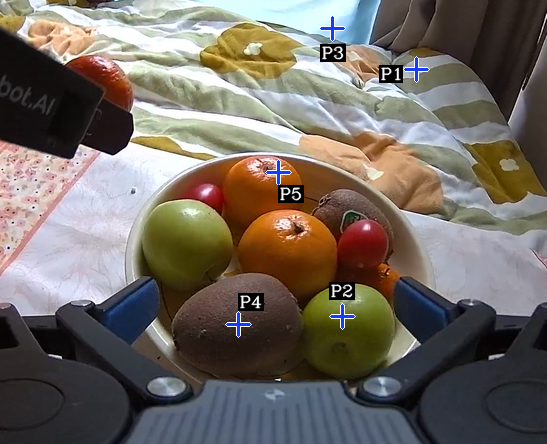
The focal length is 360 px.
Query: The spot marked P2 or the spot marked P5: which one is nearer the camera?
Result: The spot marked P2.
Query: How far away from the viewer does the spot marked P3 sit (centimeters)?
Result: 128.3 cm.
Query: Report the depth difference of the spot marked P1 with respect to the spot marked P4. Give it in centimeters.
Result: 80.2 cm.
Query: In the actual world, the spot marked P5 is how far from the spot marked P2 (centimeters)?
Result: 11.5 cm.
